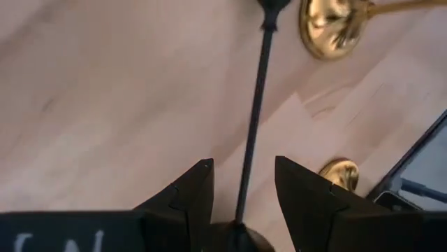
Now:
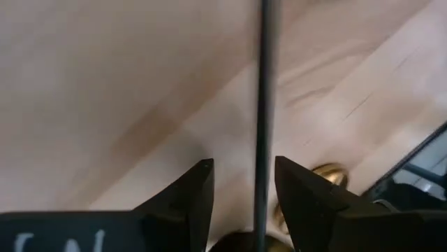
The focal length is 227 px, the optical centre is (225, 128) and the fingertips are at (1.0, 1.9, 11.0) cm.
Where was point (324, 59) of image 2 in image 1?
[328, 91]
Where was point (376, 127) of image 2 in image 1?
[370, 134]
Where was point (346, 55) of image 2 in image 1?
[341, 87]
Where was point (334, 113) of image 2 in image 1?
[339, 123]
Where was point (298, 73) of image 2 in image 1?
[315, 98]
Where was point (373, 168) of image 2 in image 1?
[376, 166]
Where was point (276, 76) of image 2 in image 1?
[303, 100]
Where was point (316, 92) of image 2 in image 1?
[326, 109]
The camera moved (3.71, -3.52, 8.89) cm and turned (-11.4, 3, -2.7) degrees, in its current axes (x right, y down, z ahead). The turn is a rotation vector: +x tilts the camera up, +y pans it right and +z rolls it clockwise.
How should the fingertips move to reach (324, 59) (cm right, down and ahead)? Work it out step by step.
In image 1: (328, 91)
Lens distortion: small
With the camera's turn undone = (328, 91) rotated by (11.4, -3, 2.7) degrees = (322, 49)
Parallax in y = 49 − 59 = -10 px
Pixels from centre = 49 − 128 = -79 px
Depth = (focal length × move down − pixels from centre × move ahead) ÷ parallax = (227 × (-3.52) − (-79) × 8.89) ÷ (-10) = (-799.04 − (-702.31)) ÷ (-10) = -96.73 ÷ (-10) = 9.7 cm
Right of the camera = (x − centre x) × depth ÷ focal length = (324 − 225) × 9.7 ÷ 227 = 4.2 cm
Down from the camera = (y − centre y) × depth ÷ focal length = (59 − 128) × 9.7 ÷ 227 = -2.9 cm
From the fingertips = (right, down, depth) − fingertips = (4.2, -2.9, 9.7) − (1.0, 1.9, 11.0) = (3.2, -4.8, -1.3) cm
If I closed now, would that point be between the fingertips? no
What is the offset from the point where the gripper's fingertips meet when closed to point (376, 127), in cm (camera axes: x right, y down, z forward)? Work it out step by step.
In image 1: (370, 134)
Lens distortion: small
With the camera's turn undone = (370, 134) rotated by (11.4, -3, 2.7) degrees = (356, 95)
Parallax in y = 95 − 127 = -32 px
Pixels from centre = 95 − 128 = -33 px
Depth = (focal length × move down − pixels from centre × move ahead) ÷ parallax = (227 × (-3.52) − (-33) × 8.89) ÷ (-32) = (-799.04 − (-293.37)) ÷ (-32) = -505.67 ÷ (-32) = 15.8 cm
Right of the camera ≈ 10.7 cm
Down from the camera ≈ 0.0 cm
From the fingertips = (right, down, depth) − fingertips = (10.7, 0.0, 15.8) − (1.0, 1.9, 11.0) = (9.7, -1.9, 4.8) cm
If I closed now, would that point be between the fingertips? no
